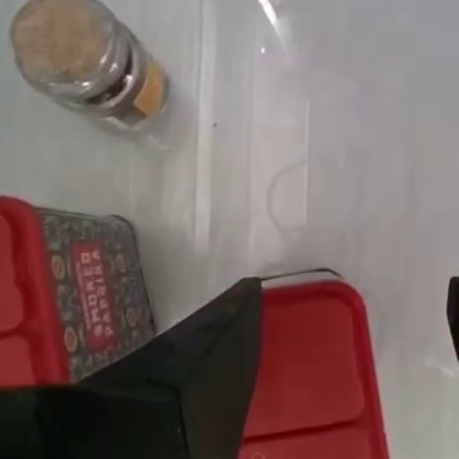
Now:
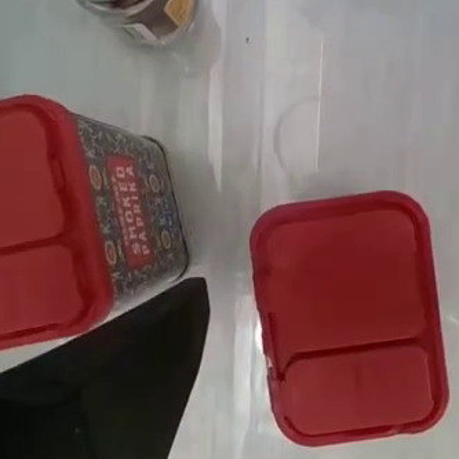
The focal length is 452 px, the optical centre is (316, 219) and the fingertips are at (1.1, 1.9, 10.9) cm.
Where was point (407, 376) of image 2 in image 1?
out of view
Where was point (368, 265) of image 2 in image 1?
[309, 351]
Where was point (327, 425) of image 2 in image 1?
out of view
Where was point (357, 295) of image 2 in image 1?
[299, 379]
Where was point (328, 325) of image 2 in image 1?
[273, 409]
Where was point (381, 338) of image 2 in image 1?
[321, 420]
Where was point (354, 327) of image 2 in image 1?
[297, 410]
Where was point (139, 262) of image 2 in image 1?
[101, 344]
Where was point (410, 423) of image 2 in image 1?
out of view
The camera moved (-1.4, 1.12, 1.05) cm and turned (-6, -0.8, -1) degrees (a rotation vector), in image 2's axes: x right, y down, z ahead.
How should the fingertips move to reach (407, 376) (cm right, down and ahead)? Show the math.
In image 1: out of view, so can't triangulate
Estimated depth ≈ 11.8 cm
Right of the camera = (x − centre x) × depth / focal length = (407 − 316) × 11.8 / 452 = 2.4 cm
Down from the camera = (y − centre y) × depth / focal length = (376 − 219) × 11.8 / 452 = 4.1 cm
From the fingertips = (right, down, depth) − fingertips = (2.4, 4.1, 11.8) − (1.1, 1.9, 10.9) = (1.3, 2.2, 0.9) cm
Between the fingers? no
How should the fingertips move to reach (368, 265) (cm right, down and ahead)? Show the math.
In image 1: (309, 351)
Lens distortion: small
With the camera's turn undone = (309, 351) rotated by (6, 0.8, 1) degrees = (314, 301)
Parallax in x = 314 − 368 = -54 px
Pixels from centre = 314 − 316 = -2 px
Depth = (focal length × move right − pixels from centre × move ahead) / parallax = (452 × (-1.4) − (-2) × 1.05) / (-54) = (-632.8 − (-2.1)) / (-54) = -630.7 / (-54) = 11.7 cm
Right of the camera = (x − centre x) × depth / focal length = (368 − 316) × 11.7 / 452 = 1.3 cm
Down from the camera = (y − centre y) × depth / focal length = (265 − 219) × 11.7 / 452 = 1.2 cm
From the fingertips = (right, down, depth) − fingertips = (1.3, 1.2, 11.7) − (1.1, 1.9, 10.9) = (0.2, -0.7, 0.8) cm
Between the fingers? maybe
